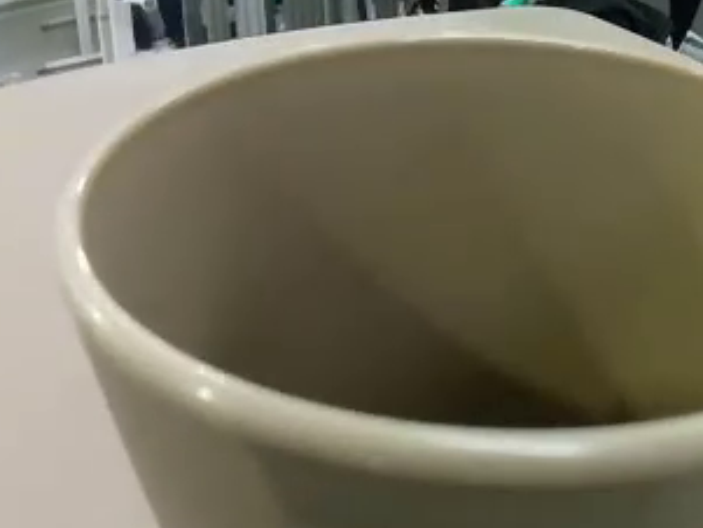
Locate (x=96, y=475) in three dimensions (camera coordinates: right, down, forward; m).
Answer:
(-0.085, 0.067, 0.264)

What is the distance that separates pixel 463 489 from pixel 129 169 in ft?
0.176

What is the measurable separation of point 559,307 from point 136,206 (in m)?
0.063

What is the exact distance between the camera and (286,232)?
11.1 centimetres

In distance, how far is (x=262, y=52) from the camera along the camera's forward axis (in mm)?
651

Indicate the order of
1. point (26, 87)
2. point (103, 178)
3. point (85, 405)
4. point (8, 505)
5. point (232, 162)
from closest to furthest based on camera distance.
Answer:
1. point (103, 178)
2. point (232, 162)
3. point (8, 505)
4. point (85, 405)
5. point (26, 87)

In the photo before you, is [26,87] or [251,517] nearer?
[251,517]

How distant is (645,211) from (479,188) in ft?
0.075

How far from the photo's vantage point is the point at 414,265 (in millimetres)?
120

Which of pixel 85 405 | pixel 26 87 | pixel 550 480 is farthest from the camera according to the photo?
pixel 26 87

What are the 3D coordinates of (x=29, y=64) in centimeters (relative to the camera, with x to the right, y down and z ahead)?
(-153.3, -92.9, 372.7)

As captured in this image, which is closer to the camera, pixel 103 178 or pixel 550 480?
pixel 550 480

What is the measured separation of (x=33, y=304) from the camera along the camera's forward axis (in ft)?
1.162

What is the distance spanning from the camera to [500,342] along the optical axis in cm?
12.6

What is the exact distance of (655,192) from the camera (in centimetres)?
10.4

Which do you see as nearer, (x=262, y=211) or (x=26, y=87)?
(x=262, y=211)

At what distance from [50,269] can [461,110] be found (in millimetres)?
312

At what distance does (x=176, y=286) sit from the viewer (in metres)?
0.096

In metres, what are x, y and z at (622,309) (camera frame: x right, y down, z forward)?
(0.038, 0.006, 0.114)

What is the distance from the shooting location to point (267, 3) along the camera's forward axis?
2.046m

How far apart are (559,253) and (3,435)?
0.235m

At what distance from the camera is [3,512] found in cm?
25.1

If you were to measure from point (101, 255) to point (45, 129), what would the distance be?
50.1 centimetres
